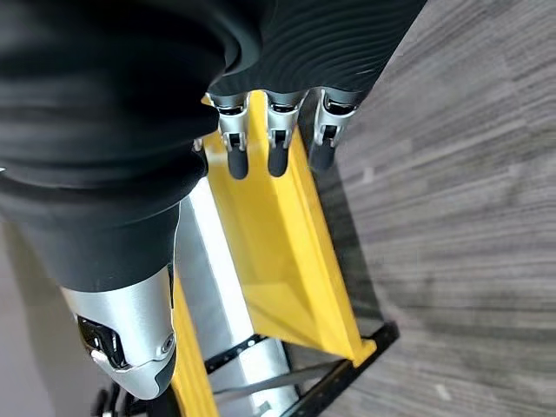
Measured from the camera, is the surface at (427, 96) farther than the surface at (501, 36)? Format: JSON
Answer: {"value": true}
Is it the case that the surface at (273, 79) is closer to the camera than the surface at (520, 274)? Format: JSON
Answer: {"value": true}
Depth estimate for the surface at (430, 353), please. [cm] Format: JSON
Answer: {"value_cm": 67.4}
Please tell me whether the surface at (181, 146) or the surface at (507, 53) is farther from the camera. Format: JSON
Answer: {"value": "surface at (507, 53)"}
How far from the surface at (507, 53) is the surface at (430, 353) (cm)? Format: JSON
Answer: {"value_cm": 64.1}
